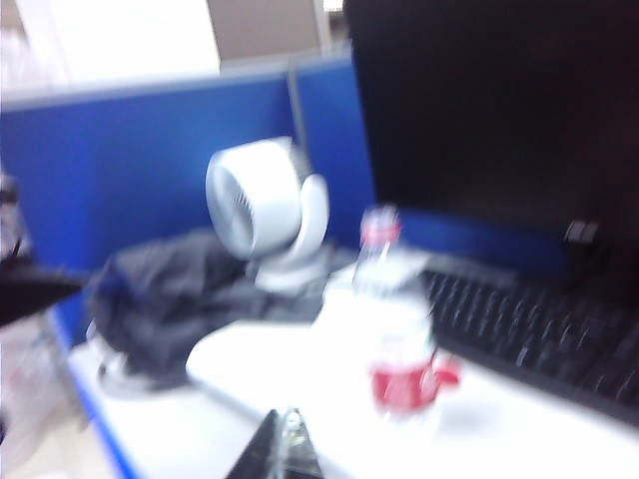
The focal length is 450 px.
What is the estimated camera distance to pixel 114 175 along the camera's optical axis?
80.9cm

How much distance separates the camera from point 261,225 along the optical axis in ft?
2.514

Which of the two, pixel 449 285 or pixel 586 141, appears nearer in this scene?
pixel 586 141

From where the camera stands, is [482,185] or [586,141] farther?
[482,185]

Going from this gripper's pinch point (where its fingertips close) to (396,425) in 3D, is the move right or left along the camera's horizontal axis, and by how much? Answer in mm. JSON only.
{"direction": "right", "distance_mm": 75}

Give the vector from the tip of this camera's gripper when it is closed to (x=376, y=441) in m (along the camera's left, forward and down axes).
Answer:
(-0.058, 0.340, 0.158)

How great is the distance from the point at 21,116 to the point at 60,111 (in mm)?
56

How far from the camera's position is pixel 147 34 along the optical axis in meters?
1.979

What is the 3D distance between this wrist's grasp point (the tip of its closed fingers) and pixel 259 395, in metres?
0.463

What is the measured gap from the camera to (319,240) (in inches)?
33.36

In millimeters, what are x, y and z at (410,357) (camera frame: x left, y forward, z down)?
(-74, 391, 103)

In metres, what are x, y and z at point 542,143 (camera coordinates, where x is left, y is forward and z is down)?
(-0.231, 0.484, -0.101)

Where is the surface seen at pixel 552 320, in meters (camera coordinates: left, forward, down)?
(-0.261, 0.524, 0.095)

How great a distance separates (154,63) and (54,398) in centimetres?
148.8

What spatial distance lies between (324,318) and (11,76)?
2.118 metres

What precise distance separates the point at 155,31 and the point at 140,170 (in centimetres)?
143.7

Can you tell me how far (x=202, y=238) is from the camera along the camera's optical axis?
0.766 metres

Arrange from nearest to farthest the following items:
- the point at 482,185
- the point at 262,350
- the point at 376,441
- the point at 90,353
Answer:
1. the point at 376,441
2. the point at 482,185
3. the point at 262,350
4. the point at 90,353

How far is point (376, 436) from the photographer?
0.442 metres

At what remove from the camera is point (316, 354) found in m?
0.588

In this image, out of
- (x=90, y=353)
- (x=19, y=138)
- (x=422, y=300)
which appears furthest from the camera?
(x=90, y=353)

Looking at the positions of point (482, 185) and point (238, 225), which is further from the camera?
point (238, 225)

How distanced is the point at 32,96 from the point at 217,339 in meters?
0.484

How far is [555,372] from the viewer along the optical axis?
45.8 cm

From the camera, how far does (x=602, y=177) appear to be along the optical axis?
45.2cm

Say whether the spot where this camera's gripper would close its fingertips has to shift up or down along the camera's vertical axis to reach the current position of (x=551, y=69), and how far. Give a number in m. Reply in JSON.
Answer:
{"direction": "up", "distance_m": 0.204}

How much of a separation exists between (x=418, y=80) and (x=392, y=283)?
1.039 ft
